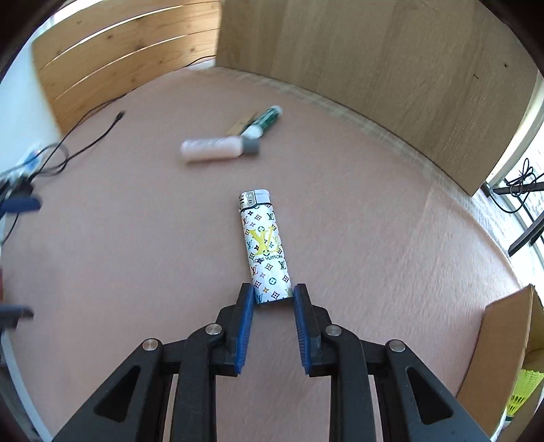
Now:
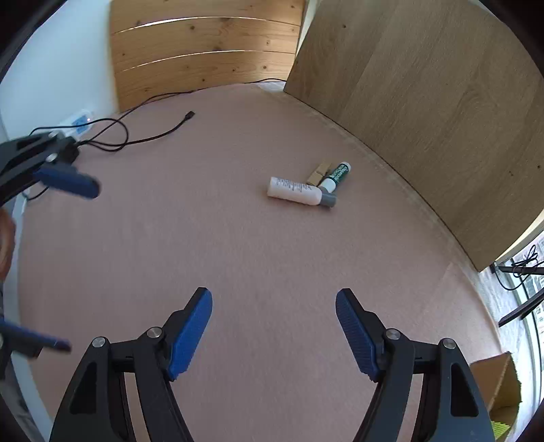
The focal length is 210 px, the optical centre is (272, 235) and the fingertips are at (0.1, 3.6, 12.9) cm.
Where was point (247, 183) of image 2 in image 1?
[166, 157]
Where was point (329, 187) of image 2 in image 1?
[253, 133]
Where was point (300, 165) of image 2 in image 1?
[222, 123]
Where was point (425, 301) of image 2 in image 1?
[406, 238]
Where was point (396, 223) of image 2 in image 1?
[347, 154]
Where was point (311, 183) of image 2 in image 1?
[230, 134]
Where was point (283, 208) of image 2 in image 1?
[202, 170]
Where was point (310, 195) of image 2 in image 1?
[226, 146]
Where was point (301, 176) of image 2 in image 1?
[221, 131]
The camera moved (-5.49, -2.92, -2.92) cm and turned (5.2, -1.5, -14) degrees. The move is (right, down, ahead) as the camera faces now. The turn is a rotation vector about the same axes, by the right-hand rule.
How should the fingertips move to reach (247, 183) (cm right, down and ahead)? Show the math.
Match in image 1: (166, 157)
Lens distortion: too large to triangulate
Depth by eye ≈ 22.4 cm
Right of the camera ≈ -2.8 cm
Down from the camera ≈ -5.7 cm
Offset = (right, down, depth) − fingertips = (-2.8, -5.7, 22.4) − (0.1, 3.6, 12.9) = (-2.9, -9.3, 9.5) cm
Between the fingers? no
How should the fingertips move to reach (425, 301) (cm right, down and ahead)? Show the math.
Match in image 1: (406, 238)
Lens distortion: too large to triangulate
Depth by eye ≈ 17.6 cm
Right of the camera ≈ 16.6 cm
Down from the camera ≈ 7.2 cm
Offset = (right, down, depth) − fingertips = (16.6, 7.2, 17.6) − (0.1, 3.6, 12.9) = (16.5, 3.6, 4.7) cm
Between the fingers? no
